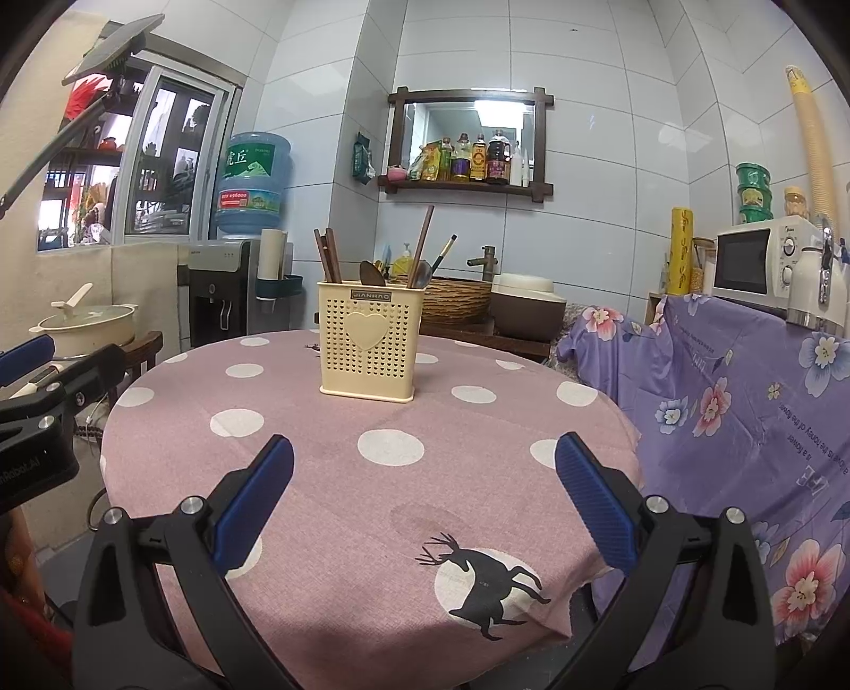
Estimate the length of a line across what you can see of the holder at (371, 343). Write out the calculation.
Actual size ~ 13.2 cm
Edge pixels: (320, 336), (416, 346)
Size in pixels = sqrt((416 - 320)**2 + (346 - 336)**2) = 97 px
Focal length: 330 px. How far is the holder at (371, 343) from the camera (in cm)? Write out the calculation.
Distance from the camera = focal length * actual size / size in pixels = 330 * 13.2 / 97 = 44.9 cm
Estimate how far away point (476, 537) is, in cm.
21.0
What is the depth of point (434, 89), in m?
1.252
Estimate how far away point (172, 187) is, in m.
0.901
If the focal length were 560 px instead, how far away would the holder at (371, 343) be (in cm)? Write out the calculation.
Distance from the camera = focal length * actual size / size in pixels = 560 * 13.2 / 97 = 76.2 cm
